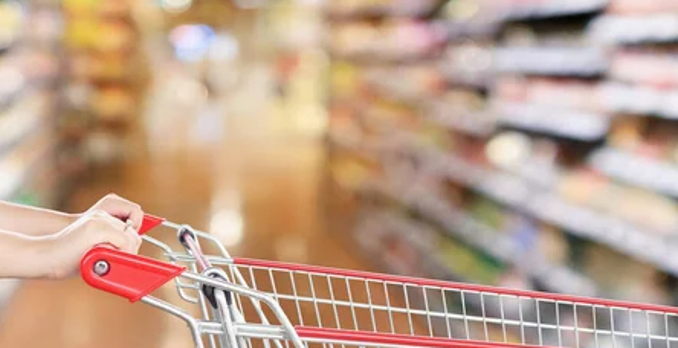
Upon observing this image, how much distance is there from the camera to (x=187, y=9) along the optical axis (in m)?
23.7

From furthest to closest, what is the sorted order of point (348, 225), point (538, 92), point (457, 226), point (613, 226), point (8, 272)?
point (348, 225)
point (457, 226)
point (538, 92)
point (613, 226)
point (8, 272)

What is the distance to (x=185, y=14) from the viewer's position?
23.7m

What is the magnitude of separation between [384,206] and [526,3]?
3.27 m

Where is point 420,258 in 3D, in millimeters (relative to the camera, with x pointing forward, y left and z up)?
(6596, -498, -517)

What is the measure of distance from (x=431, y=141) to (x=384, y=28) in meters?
1.99

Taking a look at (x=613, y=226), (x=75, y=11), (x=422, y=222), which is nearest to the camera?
(x=613, y=226)

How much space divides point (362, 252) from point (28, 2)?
308 centimetres

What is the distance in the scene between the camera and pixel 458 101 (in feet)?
20.2

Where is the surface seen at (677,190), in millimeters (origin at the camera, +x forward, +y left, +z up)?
(3413, -1077, -51)

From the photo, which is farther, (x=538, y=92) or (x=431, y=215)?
(x=431, y=215)

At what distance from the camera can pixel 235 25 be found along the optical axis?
24.1 meters

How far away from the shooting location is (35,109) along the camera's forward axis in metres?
8.44

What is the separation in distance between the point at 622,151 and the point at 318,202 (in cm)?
648

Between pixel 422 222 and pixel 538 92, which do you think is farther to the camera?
pixel 422 222

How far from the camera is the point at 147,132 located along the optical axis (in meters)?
15.6

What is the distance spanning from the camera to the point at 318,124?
67.8ft

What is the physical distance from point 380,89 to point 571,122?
4006 millimetres

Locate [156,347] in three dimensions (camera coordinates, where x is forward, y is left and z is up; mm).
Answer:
(5277, 881, -838)

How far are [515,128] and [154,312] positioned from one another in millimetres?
2238

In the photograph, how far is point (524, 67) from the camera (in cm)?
508

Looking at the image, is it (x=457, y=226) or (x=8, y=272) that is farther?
(x=457, y=226)

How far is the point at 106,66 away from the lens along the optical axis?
13.3m
